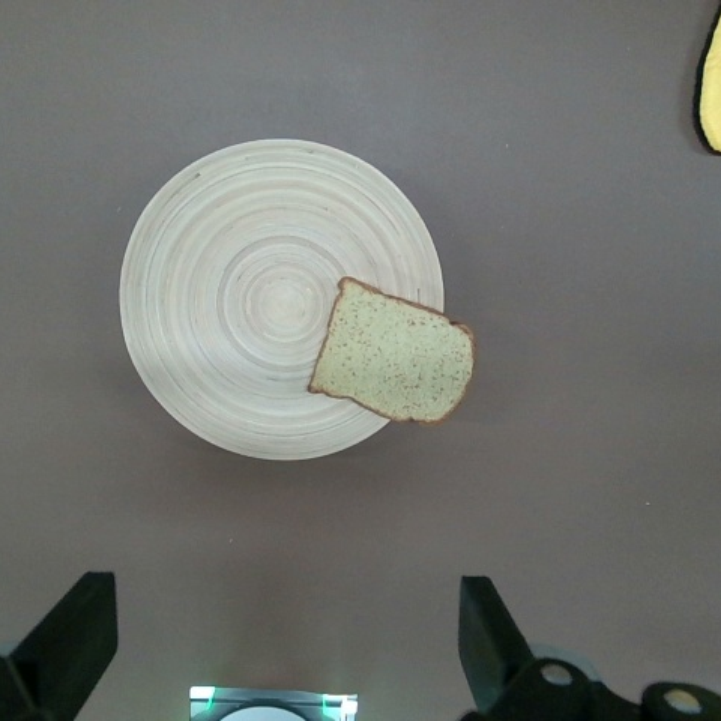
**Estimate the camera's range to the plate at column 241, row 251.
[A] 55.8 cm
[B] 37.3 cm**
A

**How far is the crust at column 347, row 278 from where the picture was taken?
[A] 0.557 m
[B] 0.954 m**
A

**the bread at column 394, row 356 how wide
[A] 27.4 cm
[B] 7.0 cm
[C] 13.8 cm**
C

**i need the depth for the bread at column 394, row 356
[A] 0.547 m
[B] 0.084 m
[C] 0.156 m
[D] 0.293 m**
A

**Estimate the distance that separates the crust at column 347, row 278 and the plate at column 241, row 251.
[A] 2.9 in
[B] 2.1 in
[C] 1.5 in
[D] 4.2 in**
D

